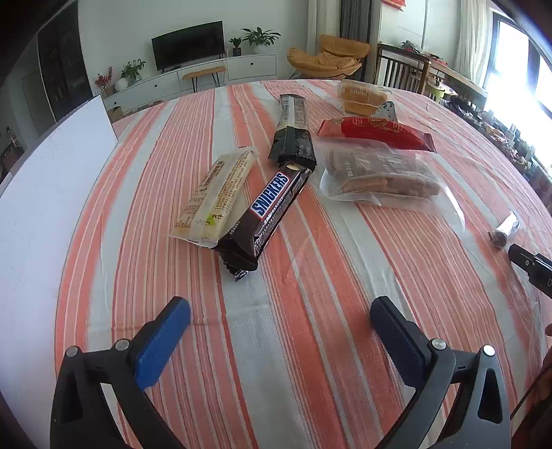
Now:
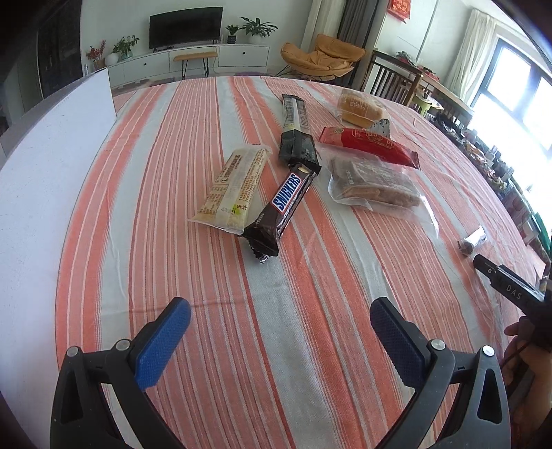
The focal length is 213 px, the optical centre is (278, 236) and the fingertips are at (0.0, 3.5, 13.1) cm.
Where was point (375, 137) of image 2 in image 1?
[379, 122]
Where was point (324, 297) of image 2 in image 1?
[316, 318]
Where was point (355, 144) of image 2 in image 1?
[357, 133]
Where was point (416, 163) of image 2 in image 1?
[431, 146]
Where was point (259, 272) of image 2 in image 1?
[237, 289]
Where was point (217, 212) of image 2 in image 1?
[192, 225]
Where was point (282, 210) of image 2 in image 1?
[262, 215]
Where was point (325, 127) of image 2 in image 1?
[325, 120]
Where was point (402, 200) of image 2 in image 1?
[417, 189]
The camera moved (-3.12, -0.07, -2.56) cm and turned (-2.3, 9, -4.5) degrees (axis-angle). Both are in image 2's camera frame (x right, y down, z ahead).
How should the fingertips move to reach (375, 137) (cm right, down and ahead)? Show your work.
In image 1: (379, 122)
Lens distortion: too large to triangulate
Depth ≈ 22.1 cm
Right of the camera ≈ 11.9 cm
Down from the camera ≈ -12.1 cm
From the fingertips = (right, down, depth) - fingertips = (11.9, -12.1, 22.1) - (0.0, 3.5, 13.1) = (11.9, -15.6, 9.0) cm
Is that point where the fingertips would close? no
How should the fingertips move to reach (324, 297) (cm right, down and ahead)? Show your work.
In image 1: (316, 318)
Lens distortion: small
With the camera's turn undone = (316, 318) rotated by (2.3, -9, 4.5) degrees = (276, 309)
Disparity in x = 276 - 324 = -48 px
Pixels from centre = 276 - 278 = -2 px
Depth = (focal length · move right - pixels from centre · move ahead) / disparity = (213 · (-3.12) - (-2) · (-2.56)) / (-48) = (-664.56 - 5.12) / (-48) = -669.68 / (-48) = 14.0 cm
Right of the camera ≈ 3.2 cm
Down from the camera ≈ 4.2 cm
From the fingertips = (right, down, depth) - fingertips = (3.2, 4.2, 14.0) - (0.0, 3.5, 13.1) = (3.2, 0.7, 0.9) cm
Is that point where the fingertips would close? maybe
